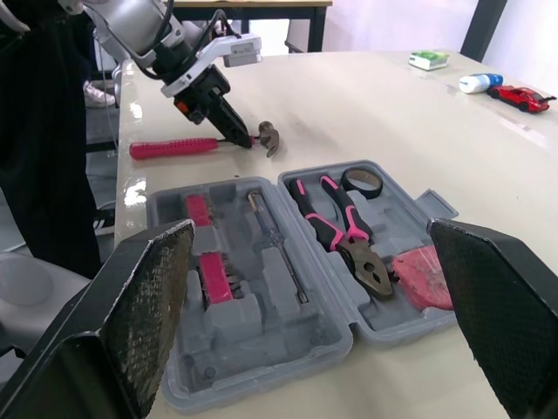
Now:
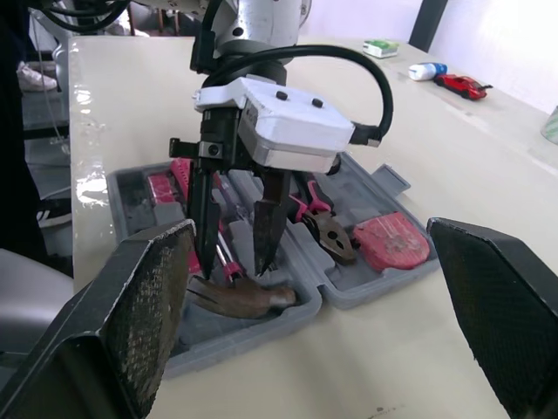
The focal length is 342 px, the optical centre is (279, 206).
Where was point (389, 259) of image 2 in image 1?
[430, 297]
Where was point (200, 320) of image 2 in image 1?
[226, 354]
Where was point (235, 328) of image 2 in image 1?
[261, 365]
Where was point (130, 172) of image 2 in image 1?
[170, 194]
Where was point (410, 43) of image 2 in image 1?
[461, 53]
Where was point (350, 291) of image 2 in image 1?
[386, 330]
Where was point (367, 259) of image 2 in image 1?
[407, 296]
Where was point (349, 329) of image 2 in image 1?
[383, 373]
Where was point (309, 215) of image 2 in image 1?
[345, 243]
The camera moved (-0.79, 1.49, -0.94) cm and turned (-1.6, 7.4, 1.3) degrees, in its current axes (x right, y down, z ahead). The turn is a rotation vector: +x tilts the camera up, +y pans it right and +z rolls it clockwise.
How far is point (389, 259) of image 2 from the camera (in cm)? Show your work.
In image 1: (430, 297)
Lens distortion: small
With the camera's turn undone = (430, 297) rotated by (1.6, -7.4, -1.3) degrees = (381, 280)
Parallax in y = 280 - 259 = 21 px
Pixels from centre = 280 - 206 = 74 px
Depth = (focal length * move down - pixels from centre * move ahead) / parallax = (342 * 1.49 - 74 * (-0.94)) / 21 = (509.58 - (-69.56)) / 21 = 579.14 / 21 = 27.6 cm
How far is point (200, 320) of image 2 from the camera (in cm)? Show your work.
In image 1: (226, 354)
Lens distortion: small
With the camera's turn undone = (226, 354) rotated by (1.6, -7.4, -1.3) degrees = (184, 348)
Parallax in y = 348 - 320 = 28 px
Pixels from centre = 348 - 206 = 142 px
Depth = (focal length * move down - pixels from centre * move ahead) / parallax = (342 * 1.49 - 142 * (-0.94)) / 28 = (509.58 - (-133.48)) / 28 = 643.06 / 28 = 23.0 cm
